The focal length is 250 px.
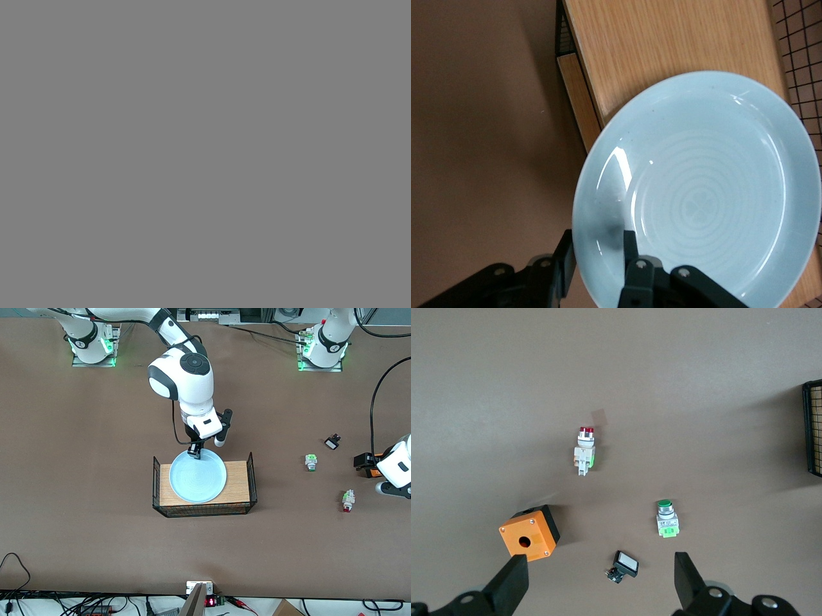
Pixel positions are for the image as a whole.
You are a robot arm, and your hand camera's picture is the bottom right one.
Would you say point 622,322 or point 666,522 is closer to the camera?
point 622,322

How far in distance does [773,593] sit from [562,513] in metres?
0.454

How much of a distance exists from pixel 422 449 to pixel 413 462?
0.113ft

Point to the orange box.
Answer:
[529, 533]

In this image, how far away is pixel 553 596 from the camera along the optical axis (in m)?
0.533

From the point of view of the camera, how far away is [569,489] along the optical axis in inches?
18.68

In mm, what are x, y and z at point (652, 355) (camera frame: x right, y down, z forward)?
(57, -182, 412)

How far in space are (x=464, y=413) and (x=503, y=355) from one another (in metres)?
0.129

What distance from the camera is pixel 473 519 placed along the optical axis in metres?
0.501

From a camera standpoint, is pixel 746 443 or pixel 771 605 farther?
pixel 746 443

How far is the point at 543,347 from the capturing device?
41.9cm

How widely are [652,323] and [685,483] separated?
10.92 inches

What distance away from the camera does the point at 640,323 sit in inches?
15.84

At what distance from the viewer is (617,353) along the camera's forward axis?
16.33 inches

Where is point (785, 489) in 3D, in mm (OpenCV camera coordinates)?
(304, 45, 450)

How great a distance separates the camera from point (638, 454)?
452 millimetres

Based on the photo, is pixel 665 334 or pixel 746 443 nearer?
pixel 665 334

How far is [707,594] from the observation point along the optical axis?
0.103 meters
